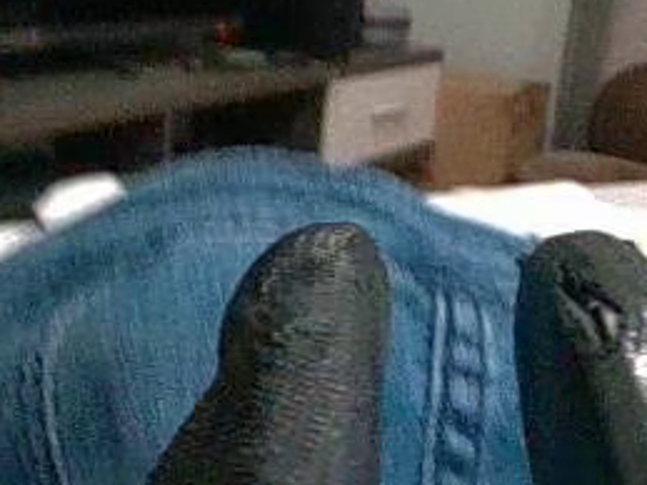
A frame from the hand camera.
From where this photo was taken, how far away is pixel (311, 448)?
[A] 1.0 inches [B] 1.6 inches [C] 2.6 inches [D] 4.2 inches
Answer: [C] 2.6 inches
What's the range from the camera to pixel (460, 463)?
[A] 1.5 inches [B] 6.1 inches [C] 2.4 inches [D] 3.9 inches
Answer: [B] 6.1 inches
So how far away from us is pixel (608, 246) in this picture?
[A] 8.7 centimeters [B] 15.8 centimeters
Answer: [A] 8.7 centimeters
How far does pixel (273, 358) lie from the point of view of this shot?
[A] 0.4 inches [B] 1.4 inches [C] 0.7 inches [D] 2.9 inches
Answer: [D] 2.9 inches
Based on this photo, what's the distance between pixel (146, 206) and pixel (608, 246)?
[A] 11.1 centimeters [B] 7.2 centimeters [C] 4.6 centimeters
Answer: [A] 11.1 centimeters
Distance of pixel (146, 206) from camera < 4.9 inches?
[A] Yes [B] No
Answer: [B] No
